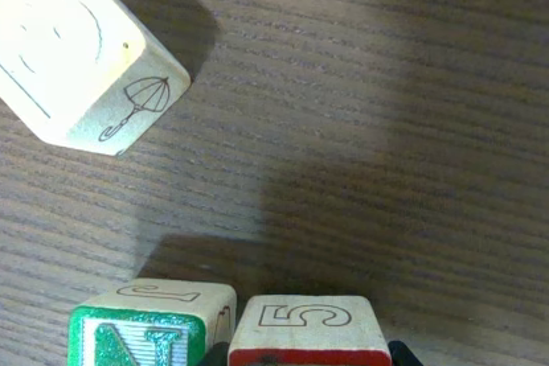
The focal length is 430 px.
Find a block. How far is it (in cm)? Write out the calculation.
Location: (54, 44)
Endpoints: (16, 114), (123, 7)
Size in the image = √((123 - 16)² + (114 - 7)²) = 151 px
True size ≈ 3.1 cm
Distance from the camera = focal length · true size / size in the image = 430 · 3.1 / 151 = 8.8 cm
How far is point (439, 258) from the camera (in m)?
0.113
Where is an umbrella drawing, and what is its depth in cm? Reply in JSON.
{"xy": [148, 91], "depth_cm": 10.0}
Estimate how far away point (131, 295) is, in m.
0.098
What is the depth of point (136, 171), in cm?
11.7
